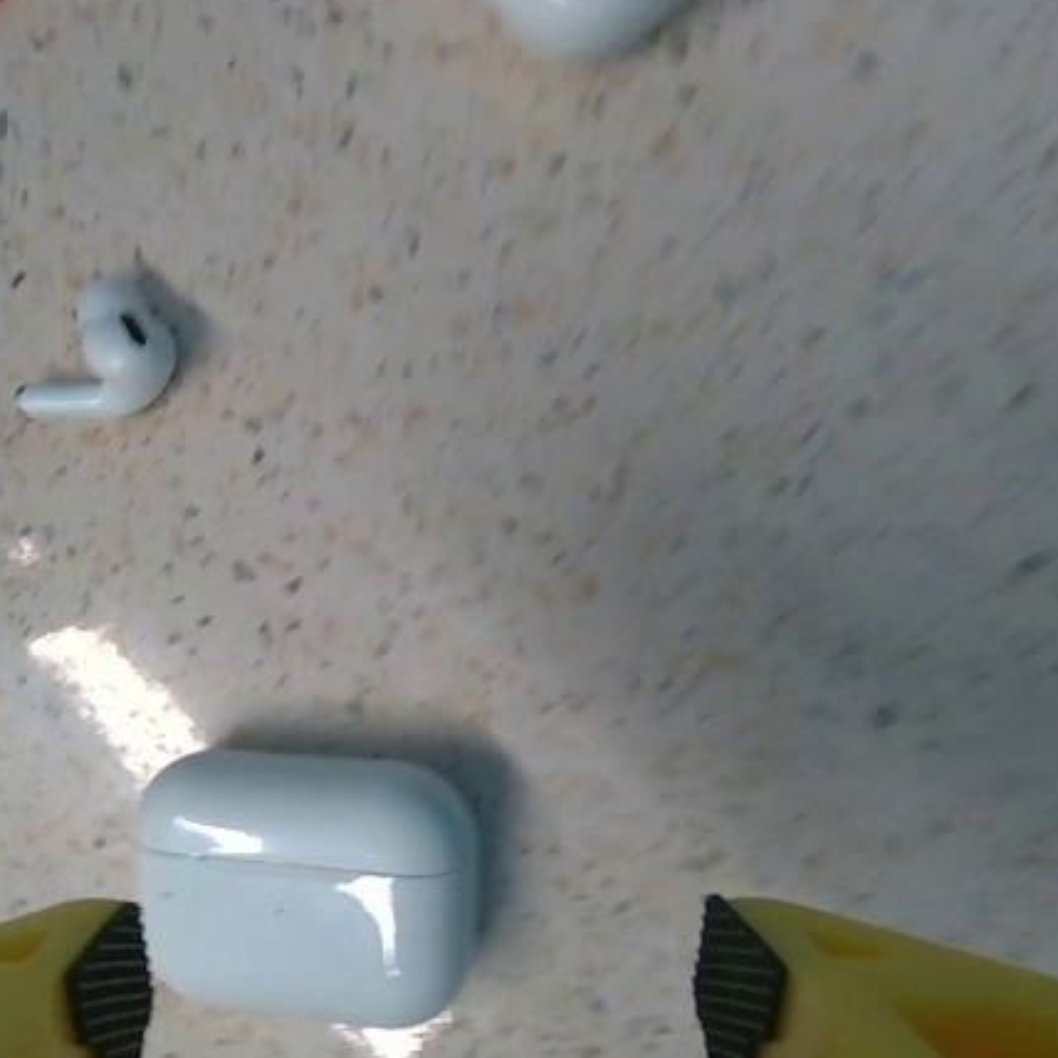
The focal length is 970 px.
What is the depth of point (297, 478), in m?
0.17
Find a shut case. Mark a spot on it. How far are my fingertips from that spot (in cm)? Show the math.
Where the fingertips would meet: pixel (421, 945), depth ≈ 9.3 cm
Shut case: pixel (312, 888), depth ≈ 15.4 cm
Forward = object depth - fingertip depth = 15.4 - 9.3 = 6.1 cm
Right of the fingertips ≈ -1.6 cm
Down from the fingertips ≈ 1.4 cm
Straight-line distance = sqrt(forward^2 + right^2 + down^2) = sqrt(6.1^2 + (-1.6)^2 + 1.4^2) = 6.5 cm
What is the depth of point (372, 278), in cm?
16.8
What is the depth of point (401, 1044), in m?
0.17
